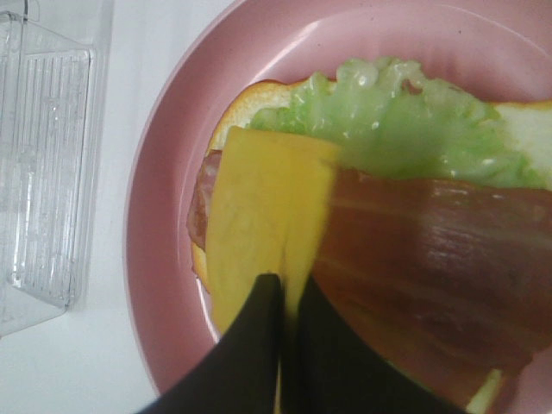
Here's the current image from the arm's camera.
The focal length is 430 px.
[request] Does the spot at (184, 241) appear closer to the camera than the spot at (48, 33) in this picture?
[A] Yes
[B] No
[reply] A
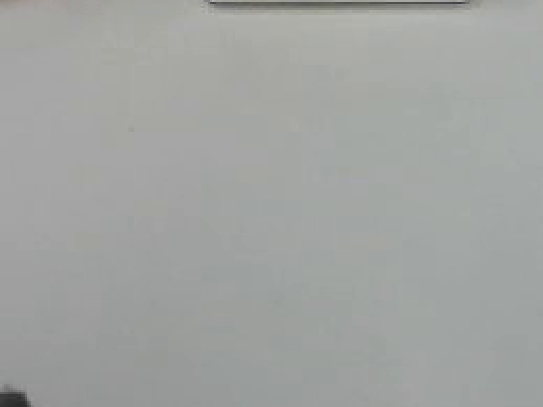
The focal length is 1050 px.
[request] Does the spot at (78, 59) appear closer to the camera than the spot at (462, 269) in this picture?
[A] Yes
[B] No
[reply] B
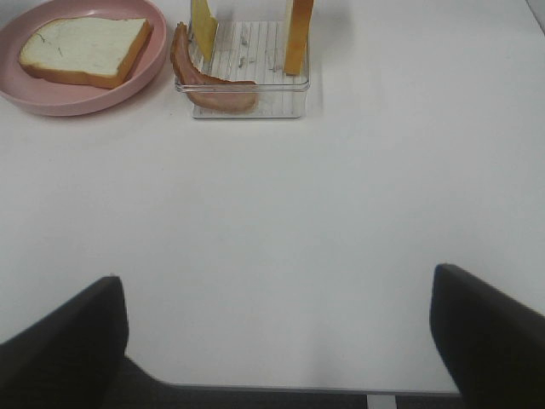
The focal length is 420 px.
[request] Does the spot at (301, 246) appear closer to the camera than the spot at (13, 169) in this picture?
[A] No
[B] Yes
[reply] B
